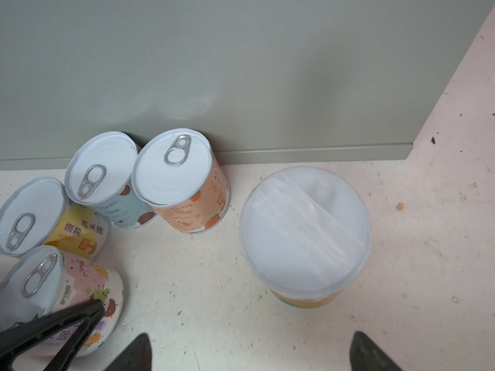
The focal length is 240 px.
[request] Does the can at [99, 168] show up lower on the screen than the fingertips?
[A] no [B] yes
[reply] [A]
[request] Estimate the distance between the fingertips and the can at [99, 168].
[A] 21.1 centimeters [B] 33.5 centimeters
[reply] [A]
